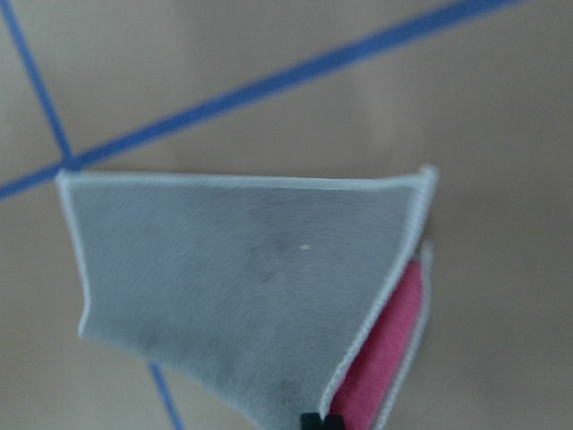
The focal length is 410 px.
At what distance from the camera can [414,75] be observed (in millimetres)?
197

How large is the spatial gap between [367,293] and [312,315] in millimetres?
37

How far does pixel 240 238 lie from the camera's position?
0.256m

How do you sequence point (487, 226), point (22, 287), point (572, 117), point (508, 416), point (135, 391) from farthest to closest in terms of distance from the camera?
point (22, 287) → point (135, 391) → point (508, 416) → point (487, 226) → point (572, 117)

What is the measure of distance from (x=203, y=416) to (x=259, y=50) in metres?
0.252

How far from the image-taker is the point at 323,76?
212 millimetres

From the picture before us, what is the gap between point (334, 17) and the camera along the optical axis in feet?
0.666

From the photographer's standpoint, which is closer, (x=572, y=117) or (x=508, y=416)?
(x=572, y=117)

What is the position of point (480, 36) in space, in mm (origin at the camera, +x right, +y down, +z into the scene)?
(86, -79, 183)

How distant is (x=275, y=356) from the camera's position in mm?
253

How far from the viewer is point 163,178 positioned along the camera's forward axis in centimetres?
26.4

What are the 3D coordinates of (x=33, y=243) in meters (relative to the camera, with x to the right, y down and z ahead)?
(-0.199, 0.023, 0.323)

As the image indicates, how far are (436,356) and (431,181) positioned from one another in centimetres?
9.8

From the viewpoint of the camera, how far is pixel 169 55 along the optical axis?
240mm

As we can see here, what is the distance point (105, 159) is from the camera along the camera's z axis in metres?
0.276

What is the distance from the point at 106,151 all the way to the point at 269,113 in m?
0.121

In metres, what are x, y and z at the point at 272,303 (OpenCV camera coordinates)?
(-0.009, 0.056, 0.256)

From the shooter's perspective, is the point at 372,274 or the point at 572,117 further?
the point at 372,274

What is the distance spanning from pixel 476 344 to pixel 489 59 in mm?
143

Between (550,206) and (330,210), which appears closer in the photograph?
(550,206)

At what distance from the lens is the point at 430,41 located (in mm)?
191

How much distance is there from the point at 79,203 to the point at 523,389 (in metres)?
0.302

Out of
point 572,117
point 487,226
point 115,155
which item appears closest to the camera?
point 572,117
